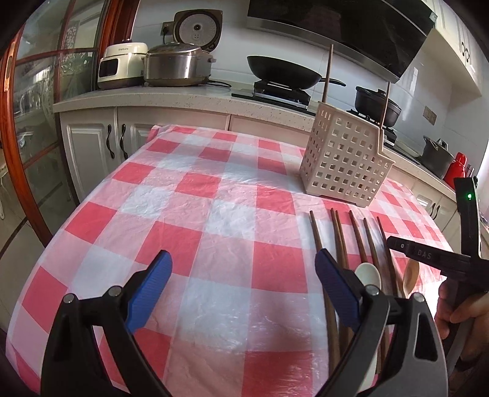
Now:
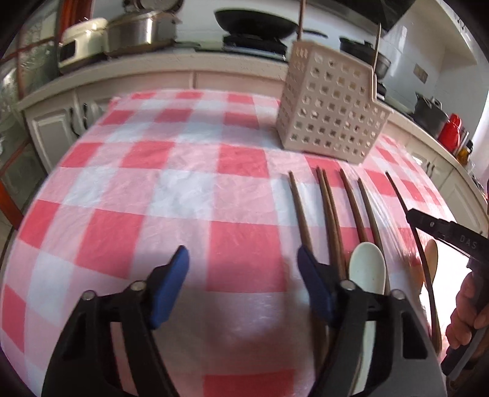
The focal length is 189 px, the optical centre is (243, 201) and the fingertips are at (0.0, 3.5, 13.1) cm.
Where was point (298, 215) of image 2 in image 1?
[316, 243]
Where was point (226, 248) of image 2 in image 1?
[266, 261]
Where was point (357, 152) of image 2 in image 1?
[364, 197]
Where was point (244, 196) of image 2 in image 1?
[277, 226]
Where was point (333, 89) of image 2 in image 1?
[347, 146]
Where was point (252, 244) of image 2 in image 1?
[283, 259]
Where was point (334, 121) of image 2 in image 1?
[347, 171]
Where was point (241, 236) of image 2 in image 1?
[276, 254]
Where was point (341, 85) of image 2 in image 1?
[354, 142]
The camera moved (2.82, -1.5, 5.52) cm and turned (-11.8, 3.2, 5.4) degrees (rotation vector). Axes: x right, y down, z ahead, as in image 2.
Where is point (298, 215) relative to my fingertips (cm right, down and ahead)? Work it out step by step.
Same point in image 1: (316, 243)
Lens distortion: too large to triangulate
Depth: about 16.5 cm
Right of the camera: about 5.0 cm
Down from the camera: about 1.3 cm
Offset = (right, down, depth) - fingertips = (5.0, 1.3, 16.5) - (0.0, 3.5, 13.1) = (5.0, -2.2, 3.4) cm
Would closing now pinch that exact spot? no
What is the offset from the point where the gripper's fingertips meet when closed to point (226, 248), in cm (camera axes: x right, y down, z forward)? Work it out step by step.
Same point in image 1: (266, 261)
Lens distortion: small
Corrected for the turn = (266, 261) rotated by (11.8, -3.2, -5.4) degrees = (258, 218)
Shift in x = 258 - 226 = 32 px
Pixels from centre = 258 - 243 = 15 px
Depth = (focal length * move right - pixels from centre * move ahead) / shift = (189 * 2.82 - 15 * 5.52) / 32 = (532.98 - 82.8) / 32 = 450.18 / 32 = 14.1 cm
Right of the camera = (x - centre x) * depth / focal length = (226 - 243) * 14.1 / 189 = -1.3 cm
Down from the camera = (y - centre y) * depth / focal length = (248 - 201) * 14.1 / 189 = 3.5 cm
Offset = (right, down, depth) - fingertips = (-1.3, 3.5, 14.1) - (0.0, 3.5, 13.1) = (-1.3, 0.0, 1.0) cm
Would closing now pinch that exact spot? maybe
